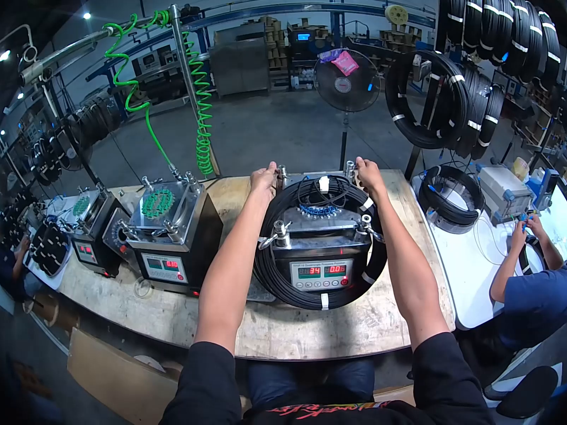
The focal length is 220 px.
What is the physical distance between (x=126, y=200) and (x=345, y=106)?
1419 mm

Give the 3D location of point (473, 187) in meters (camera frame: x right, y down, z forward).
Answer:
(0.856, -0.097, 0.698)

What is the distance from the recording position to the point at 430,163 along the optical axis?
200.0cm

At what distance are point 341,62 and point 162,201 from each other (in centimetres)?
110.0

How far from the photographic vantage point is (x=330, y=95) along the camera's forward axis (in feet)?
4.333

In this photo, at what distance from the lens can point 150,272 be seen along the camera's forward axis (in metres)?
0.566

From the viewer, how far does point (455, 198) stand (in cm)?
78.4

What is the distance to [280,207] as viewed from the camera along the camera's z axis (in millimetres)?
450

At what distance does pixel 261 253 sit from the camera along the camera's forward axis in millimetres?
466

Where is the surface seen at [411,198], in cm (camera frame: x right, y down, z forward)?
(52.9, -5.1, 78.9)

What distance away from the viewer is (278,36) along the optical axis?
13.755 ft

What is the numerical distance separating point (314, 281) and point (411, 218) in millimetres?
490

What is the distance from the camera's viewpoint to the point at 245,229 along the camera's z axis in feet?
1.336

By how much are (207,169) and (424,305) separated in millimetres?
973

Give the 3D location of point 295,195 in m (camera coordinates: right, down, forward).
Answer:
(0.025, -0.035, 0.444)

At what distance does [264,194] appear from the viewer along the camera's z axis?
47.4 cm

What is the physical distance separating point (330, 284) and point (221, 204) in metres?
0.577
